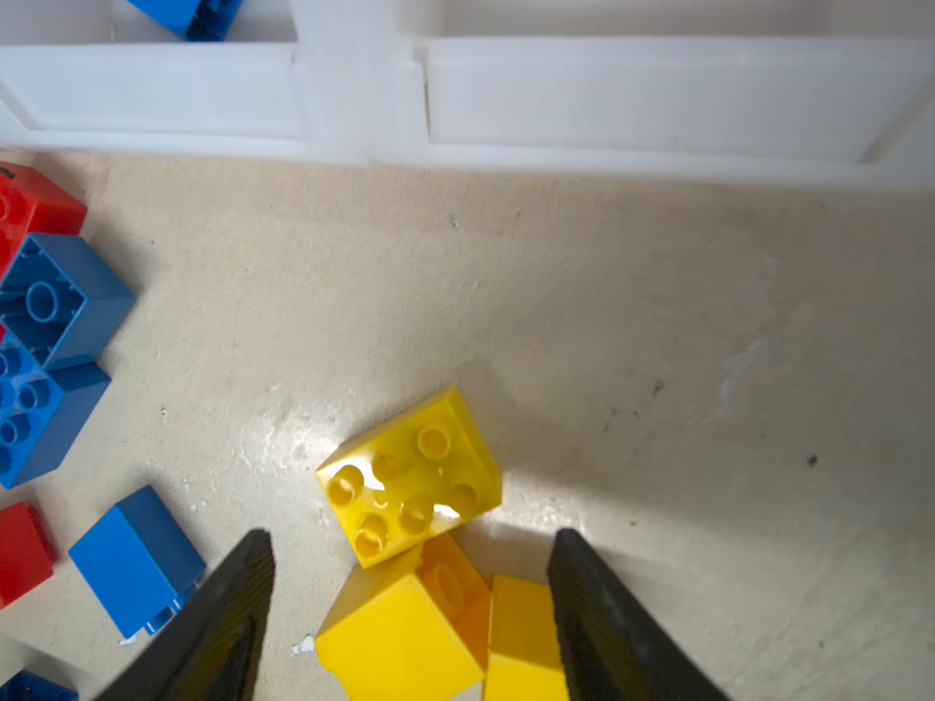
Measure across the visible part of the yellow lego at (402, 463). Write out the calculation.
Actual span ≈ 3.3 cm
Endpoints: (382, 425), (439, 533)
Span in pixels = √((439 - 382)² + (533 - 425)²) = 122 px
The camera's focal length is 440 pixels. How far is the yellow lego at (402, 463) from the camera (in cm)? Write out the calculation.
Distance from the camera = focal length · actual span / span in pixels = 440 · 3.3 / 122 = 11.9 cm
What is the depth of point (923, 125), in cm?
7.9
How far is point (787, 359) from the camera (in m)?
0.121
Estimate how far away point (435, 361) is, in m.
0.143
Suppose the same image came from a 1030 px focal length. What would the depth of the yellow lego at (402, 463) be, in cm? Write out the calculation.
Distance from the camera = focal length · actual span / span in pixels = 1030 · 3.3 / 122 = 27.9 cm
